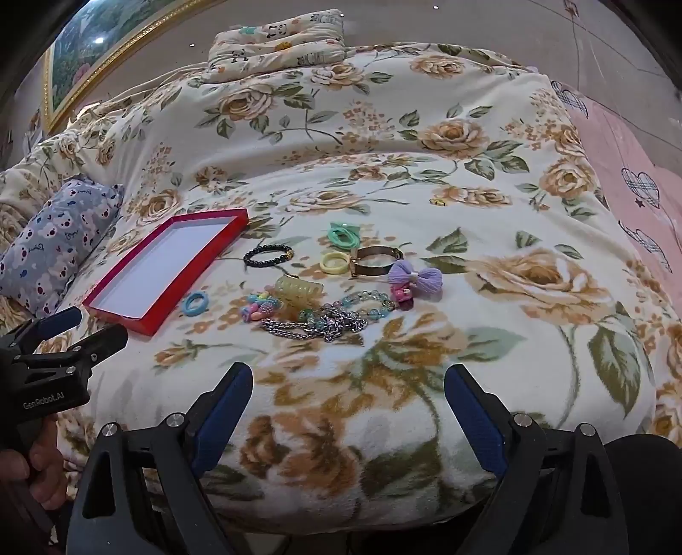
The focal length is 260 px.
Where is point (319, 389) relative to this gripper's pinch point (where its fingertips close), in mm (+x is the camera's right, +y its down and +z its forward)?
(-19, 30, 42)

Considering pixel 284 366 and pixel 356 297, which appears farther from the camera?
pixel 356 297

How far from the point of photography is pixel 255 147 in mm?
604

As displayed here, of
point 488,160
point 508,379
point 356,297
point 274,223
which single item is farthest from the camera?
point 488,160

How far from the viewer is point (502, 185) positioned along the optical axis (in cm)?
48.4

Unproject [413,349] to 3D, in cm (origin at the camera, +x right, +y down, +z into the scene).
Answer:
(4.9, 4.3, 18.6)

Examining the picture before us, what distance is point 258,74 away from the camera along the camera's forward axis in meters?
0.55

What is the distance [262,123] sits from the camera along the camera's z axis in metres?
0.58

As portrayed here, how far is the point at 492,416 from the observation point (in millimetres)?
72

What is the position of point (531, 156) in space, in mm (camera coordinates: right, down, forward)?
(457, -335, 461)

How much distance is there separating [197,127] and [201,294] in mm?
610

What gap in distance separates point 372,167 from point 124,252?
0.67m

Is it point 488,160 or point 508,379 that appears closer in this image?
point 508,379

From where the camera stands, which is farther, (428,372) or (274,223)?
(274,223)

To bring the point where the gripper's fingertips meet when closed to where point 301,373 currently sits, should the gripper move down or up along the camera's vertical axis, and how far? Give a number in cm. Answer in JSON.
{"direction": "down", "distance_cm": 2.2}

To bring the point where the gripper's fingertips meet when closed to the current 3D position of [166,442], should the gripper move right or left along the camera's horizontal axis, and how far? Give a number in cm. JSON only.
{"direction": "left", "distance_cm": 5.7}

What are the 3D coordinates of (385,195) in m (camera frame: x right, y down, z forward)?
(0.072, -0.175, 0.449)

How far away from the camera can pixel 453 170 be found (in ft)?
1.75

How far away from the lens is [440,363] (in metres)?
0.18

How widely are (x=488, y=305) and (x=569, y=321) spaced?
3.41 inches

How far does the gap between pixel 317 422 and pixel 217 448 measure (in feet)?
0.31

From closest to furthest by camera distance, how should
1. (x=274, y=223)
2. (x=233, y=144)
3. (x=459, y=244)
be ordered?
(x=459, y=244) < (x=274, y=223) < (x=233, y=144)

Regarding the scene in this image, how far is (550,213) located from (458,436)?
0.46 m

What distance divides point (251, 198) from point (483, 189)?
0.51 meters

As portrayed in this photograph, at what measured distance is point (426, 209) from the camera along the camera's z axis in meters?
0.39

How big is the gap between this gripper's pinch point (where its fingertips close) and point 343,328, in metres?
0.09

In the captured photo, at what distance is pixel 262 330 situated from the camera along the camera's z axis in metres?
0.22
